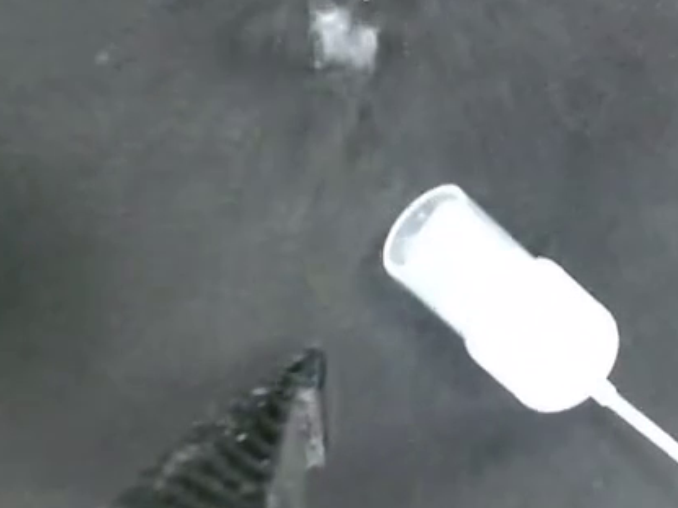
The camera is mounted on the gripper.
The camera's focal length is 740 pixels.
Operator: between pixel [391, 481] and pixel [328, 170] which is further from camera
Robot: I think pixel [391, 481].
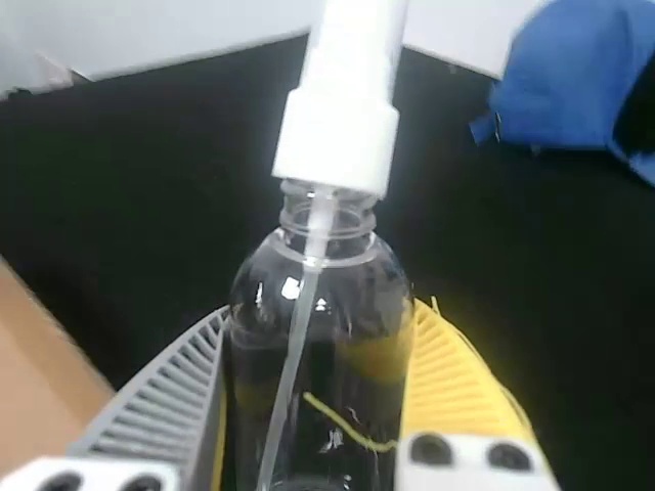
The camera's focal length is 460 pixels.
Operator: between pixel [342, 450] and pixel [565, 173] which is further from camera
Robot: I think pixel [565, 173].
